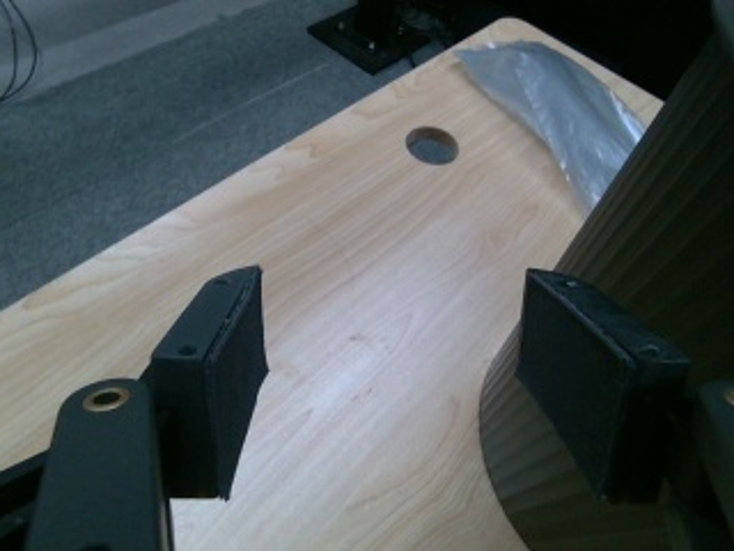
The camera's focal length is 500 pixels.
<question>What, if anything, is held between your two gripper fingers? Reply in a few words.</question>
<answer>Nothing, there's only empty space</answer>
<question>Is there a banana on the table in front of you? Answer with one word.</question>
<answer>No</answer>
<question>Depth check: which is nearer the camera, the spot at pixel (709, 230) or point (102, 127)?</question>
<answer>spot at pixel (709, 230)</answer>
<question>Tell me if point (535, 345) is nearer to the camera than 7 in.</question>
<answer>yes</answer>
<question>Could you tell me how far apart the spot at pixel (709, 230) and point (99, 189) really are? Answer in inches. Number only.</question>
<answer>52.1</answer>
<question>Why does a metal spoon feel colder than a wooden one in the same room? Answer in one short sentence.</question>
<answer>Metal conducts heat away from your hand faster than wood does.</answer>
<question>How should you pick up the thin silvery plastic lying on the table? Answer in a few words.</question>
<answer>Pinch a raised fold gently</answer>
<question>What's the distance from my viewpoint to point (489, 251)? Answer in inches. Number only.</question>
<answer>15.8</answer>
